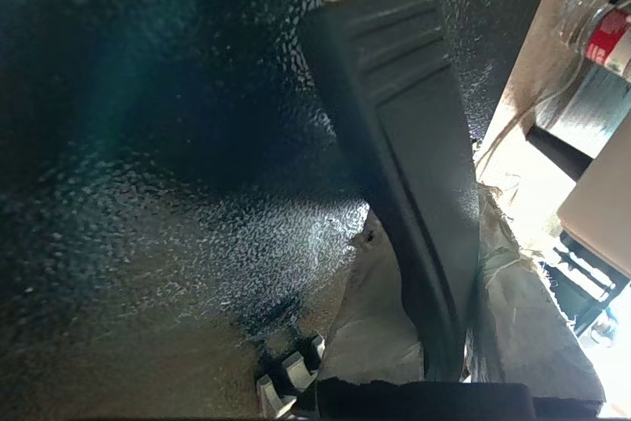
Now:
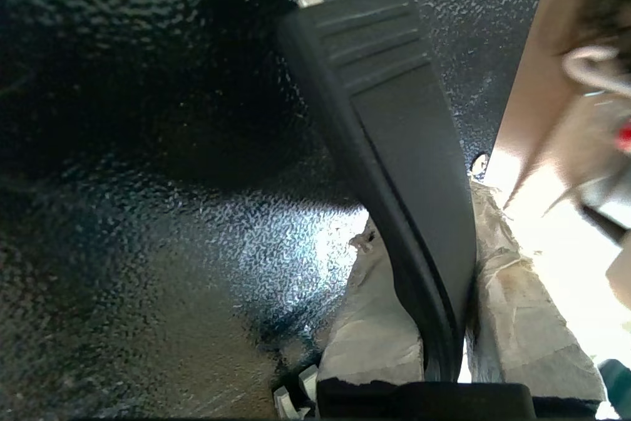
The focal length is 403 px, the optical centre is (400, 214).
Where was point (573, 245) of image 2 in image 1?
[519, 173]
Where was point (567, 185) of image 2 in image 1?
[518, 108]
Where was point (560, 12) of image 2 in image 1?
out of view
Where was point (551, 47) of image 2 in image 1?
out of view
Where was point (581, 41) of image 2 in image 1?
out of view
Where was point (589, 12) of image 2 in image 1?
out of view
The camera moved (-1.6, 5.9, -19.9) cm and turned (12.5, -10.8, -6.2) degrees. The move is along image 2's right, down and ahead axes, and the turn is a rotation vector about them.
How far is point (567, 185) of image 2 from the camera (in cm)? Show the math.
Match in image 1: (518, 108)
Lens distortion: small
With the camera's turn undone = (518, 108) rotated by (-12.5, 10.8, 6.2) degrees = (608, 212)
Parallax in x = 608 - 567 = 41 px
Pixels from centre = 608 - 400 = 208 px
Depth = (focal length * move right - pixels from centre * move ahead) / parallax = (403 * (-1.6) - 208 * (-19.9)) / 41 = (-644.8 - (-4139.2)) / 41 = 3494.4 / 41 = 85.2 cm
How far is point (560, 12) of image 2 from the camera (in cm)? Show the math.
Match in image 1: out of view, so can't triangulate
Estimated depth ~ 55.8 cm
